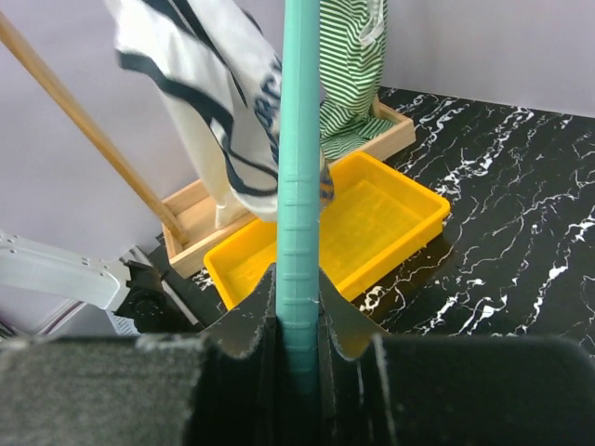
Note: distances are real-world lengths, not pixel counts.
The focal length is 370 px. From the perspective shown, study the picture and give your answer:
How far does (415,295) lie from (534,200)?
10.00 inches

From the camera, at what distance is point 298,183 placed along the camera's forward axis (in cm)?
9.1

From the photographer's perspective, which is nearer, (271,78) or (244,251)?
(271,78)

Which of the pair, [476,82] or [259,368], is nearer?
[259,368]

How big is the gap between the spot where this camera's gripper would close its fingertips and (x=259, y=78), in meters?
0.253

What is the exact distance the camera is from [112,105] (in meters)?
0.748

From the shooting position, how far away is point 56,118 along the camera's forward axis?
0.689 m

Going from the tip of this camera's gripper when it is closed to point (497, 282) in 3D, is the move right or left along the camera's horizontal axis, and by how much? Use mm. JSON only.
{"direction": "right", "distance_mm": 281}

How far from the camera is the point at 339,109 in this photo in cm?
80.8

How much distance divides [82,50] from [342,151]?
21.64 inches

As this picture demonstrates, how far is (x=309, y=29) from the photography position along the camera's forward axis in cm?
10.0

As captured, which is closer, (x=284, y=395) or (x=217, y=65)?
(x=284, y=395)

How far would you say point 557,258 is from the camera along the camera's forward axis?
1.657ft

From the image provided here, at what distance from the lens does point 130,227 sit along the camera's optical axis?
86.0 cm

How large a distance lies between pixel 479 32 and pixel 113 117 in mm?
760

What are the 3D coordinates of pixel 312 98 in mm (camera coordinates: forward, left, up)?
(95, -3, 34)

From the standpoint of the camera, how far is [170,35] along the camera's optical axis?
1.018 feet

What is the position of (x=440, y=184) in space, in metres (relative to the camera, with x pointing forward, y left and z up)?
(0.676, -0.259, 0.079)

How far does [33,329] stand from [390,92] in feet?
3.371

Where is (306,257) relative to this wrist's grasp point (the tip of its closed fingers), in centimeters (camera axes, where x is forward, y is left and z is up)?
(-6.0, -0.3, 1.2)

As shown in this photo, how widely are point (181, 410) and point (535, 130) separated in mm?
818

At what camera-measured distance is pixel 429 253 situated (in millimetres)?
584

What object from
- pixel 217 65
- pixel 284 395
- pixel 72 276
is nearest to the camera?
pixel 284 395

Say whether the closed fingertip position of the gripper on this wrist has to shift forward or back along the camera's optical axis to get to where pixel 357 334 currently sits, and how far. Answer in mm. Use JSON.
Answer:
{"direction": "back", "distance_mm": 70}

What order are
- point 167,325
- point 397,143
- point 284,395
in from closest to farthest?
point 284,395 → point 167,325 → point 397,143

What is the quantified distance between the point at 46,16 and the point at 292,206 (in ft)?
2.604

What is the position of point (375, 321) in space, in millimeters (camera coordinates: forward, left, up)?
(538, -109, -139)
